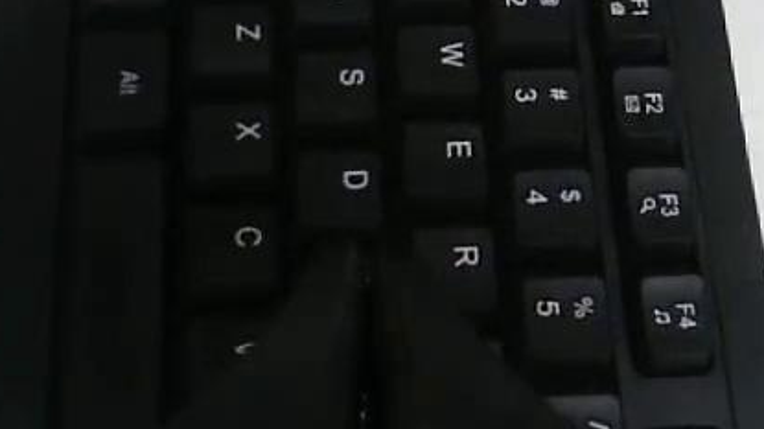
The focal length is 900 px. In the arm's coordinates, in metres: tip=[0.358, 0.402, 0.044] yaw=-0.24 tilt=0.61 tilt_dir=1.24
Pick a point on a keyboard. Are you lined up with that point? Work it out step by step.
Keyboard: at (404, 19)
Where the gripper would land if it went straight down: (349, 353)
Error right in the picture: about 0.010 m
Error up in the picture: about 0.061 m
Picture right, in the arm's axes = (cos(yaw), sin(yaw)) = (cos(-0.24), sin(-0.24)) = (0.971, -0.238)
Picture up, in the arm's axes = (-sin(yaw), cos(yaw)) = (0.238, 0.971)
Move = error right * picture right + error up * picture up = 0.010 * (0.971, -0.238) + 0.061 * (0.238, 0.971) = (0.024, 0.057) m
New position = tip + move = (0.358, 0.402) + (0.024, 0.057) = (0.382, 0.459) m
Distance to move = sqrt(0.024^2 + 0.057^2) = 0.062 m
Lined up (within 0.02 m)? 0.062 >= 0.02, so no
